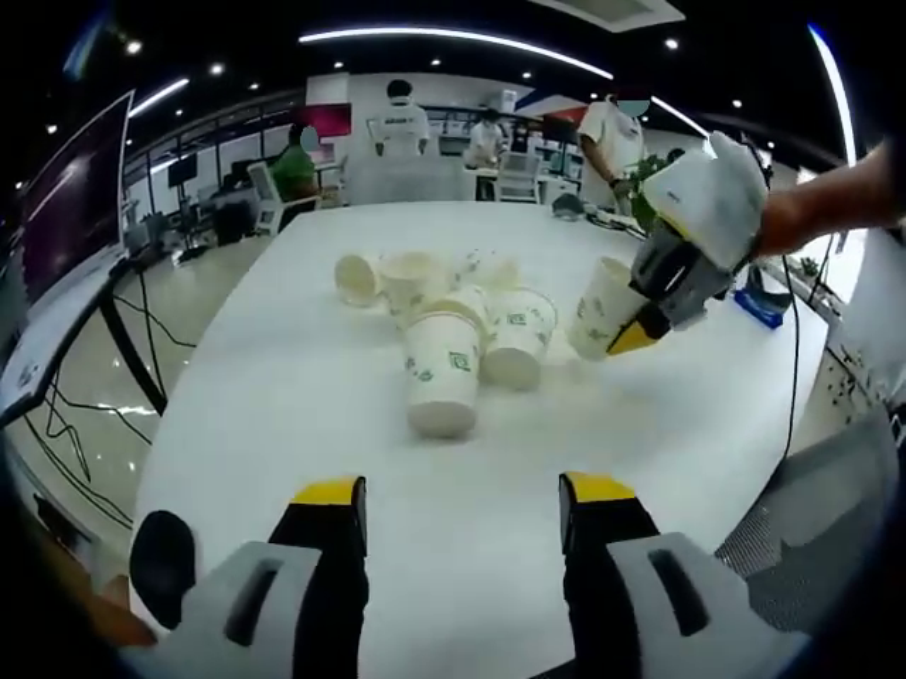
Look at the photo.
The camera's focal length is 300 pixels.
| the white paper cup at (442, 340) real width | 53mm |
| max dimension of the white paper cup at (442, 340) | 103mm |
